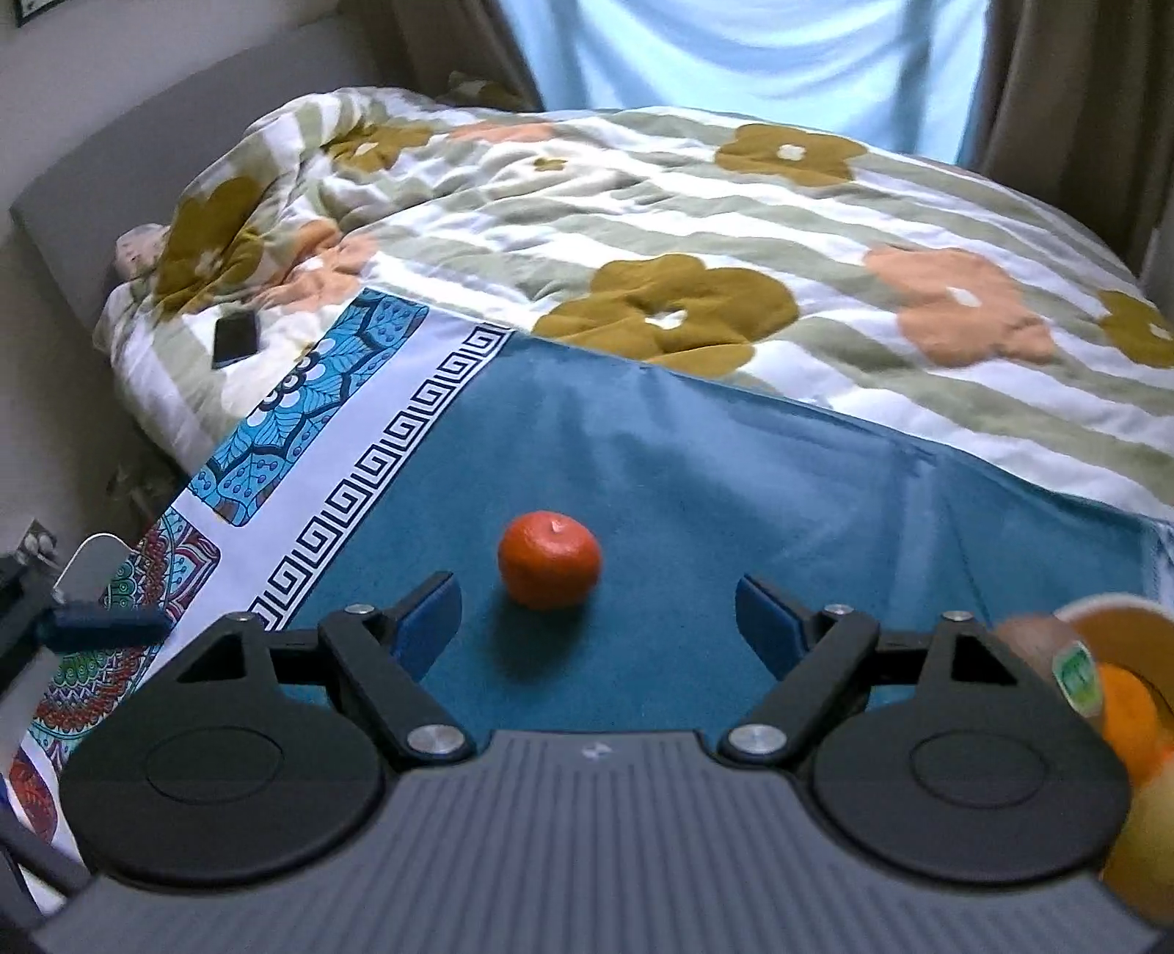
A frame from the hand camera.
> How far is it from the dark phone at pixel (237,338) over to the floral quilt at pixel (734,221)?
About 76.4cm
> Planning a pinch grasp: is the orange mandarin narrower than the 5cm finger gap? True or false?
True
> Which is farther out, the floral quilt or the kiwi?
The floral quilt
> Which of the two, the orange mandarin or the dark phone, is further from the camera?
The dark phone
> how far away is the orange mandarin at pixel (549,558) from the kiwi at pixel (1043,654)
About 16.3cm
